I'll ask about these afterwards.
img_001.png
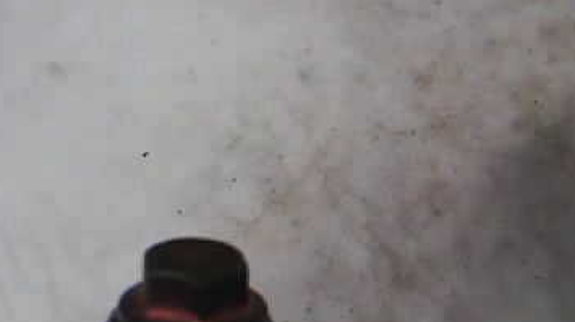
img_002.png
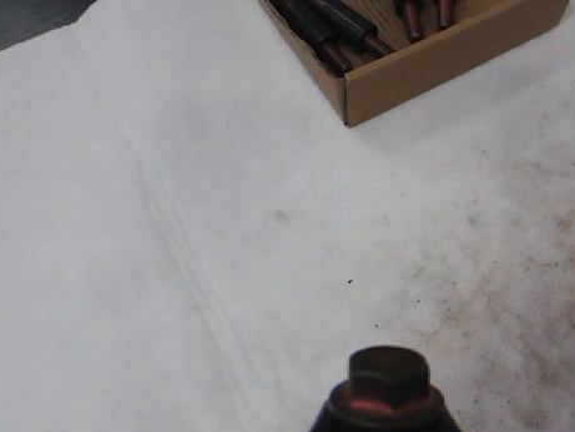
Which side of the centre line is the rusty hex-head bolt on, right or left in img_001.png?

left

